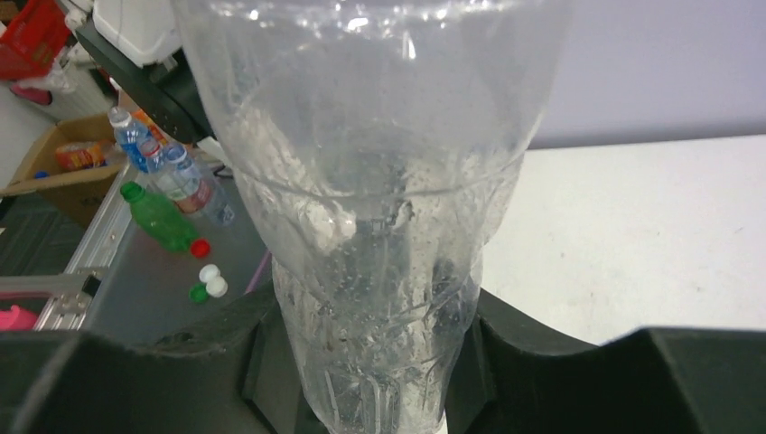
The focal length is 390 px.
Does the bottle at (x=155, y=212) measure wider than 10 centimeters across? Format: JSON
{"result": false}
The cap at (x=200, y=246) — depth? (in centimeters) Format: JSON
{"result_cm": 69.1}
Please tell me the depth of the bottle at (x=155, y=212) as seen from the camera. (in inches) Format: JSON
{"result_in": 24.8}
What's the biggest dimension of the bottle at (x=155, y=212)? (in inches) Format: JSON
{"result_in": 6.7}
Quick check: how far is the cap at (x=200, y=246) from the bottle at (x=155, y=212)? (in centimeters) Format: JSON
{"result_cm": 9.6}
